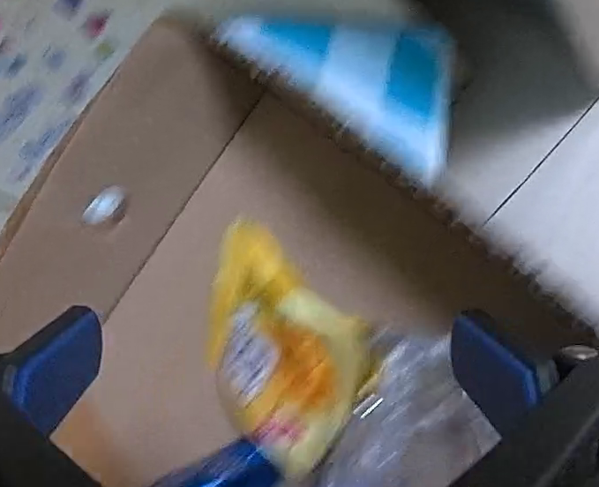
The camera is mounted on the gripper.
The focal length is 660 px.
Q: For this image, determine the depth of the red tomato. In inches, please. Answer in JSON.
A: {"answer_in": null}
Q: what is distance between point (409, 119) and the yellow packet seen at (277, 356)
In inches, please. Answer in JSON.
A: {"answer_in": 9.5}
